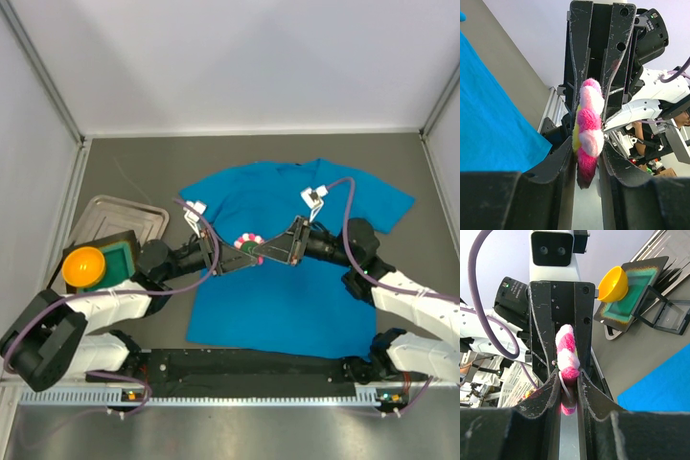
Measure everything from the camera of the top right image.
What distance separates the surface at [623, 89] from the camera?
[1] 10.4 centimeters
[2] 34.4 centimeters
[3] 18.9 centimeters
3
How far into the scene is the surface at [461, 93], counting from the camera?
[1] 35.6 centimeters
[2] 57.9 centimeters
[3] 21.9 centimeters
1
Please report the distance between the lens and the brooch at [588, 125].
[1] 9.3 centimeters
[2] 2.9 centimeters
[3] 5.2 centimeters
1
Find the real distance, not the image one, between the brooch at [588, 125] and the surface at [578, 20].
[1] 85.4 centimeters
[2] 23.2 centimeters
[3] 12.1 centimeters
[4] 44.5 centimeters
3
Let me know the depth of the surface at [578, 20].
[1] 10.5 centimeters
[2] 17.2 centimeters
2
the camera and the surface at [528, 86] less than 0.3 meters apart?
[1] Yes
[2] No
2
